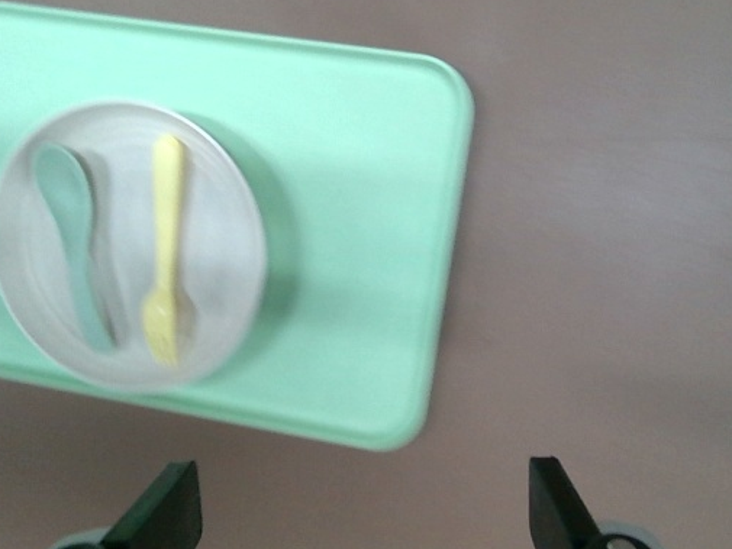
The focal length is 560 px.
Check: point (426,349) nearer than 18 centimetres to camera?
No.
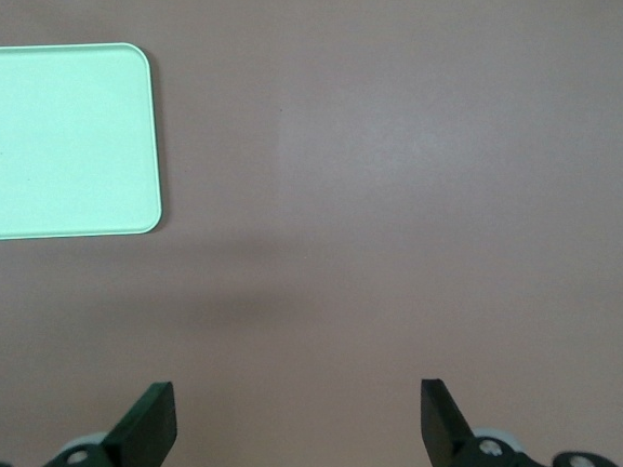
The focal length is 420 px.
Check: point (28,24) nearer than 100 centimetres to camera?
Yes.
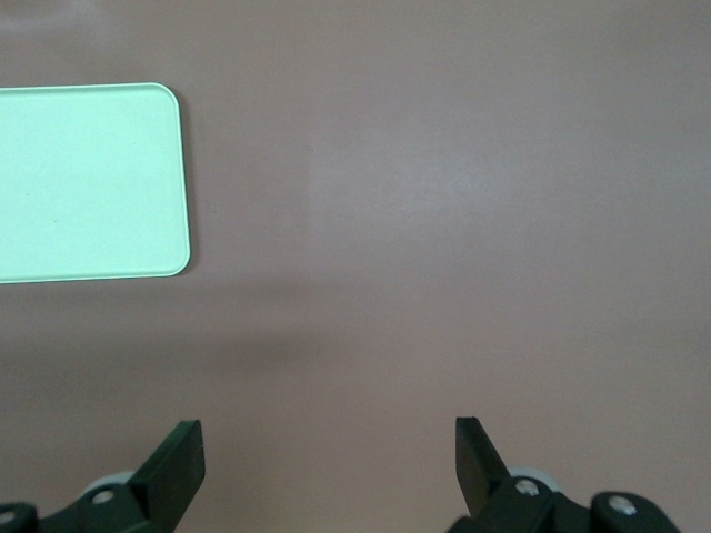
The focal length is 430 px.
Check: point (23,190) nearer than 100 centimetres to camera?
Yes.
